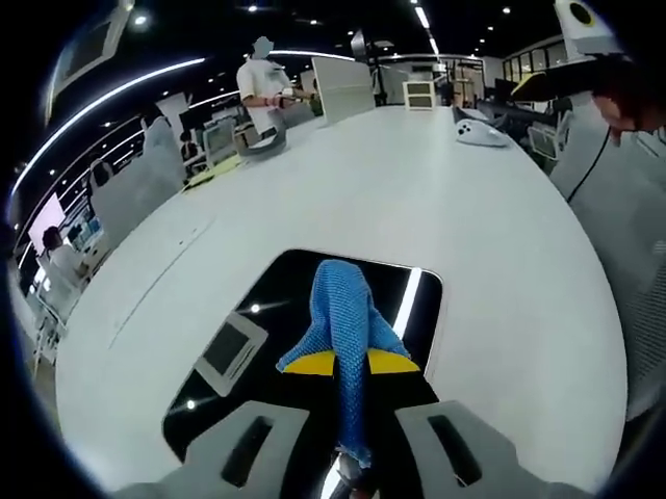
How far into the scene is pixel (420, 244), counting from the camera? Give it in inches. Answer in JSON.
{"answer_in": 7.9}
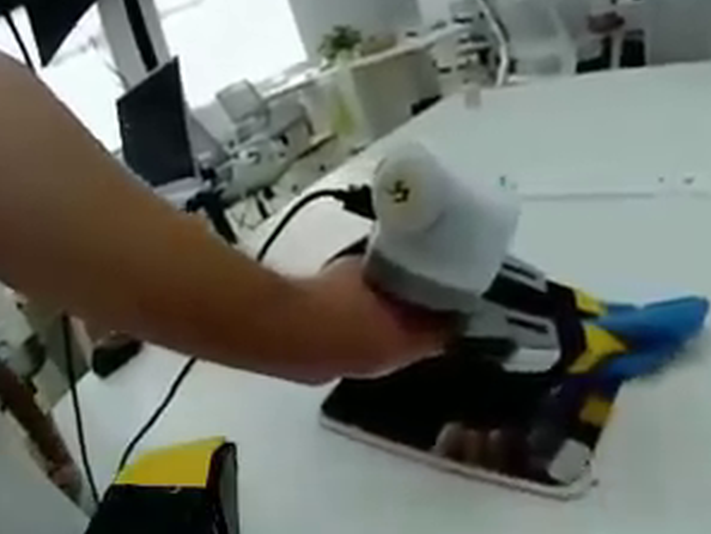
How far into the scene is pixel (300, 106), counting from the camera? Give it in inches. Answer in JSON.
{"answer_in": 178.5}
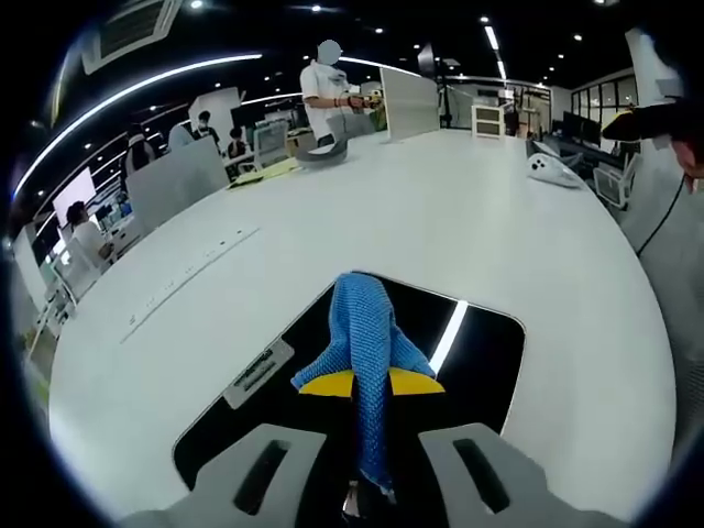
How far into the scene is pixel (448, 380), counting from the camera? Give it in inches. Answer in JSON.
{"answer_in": 4.7}
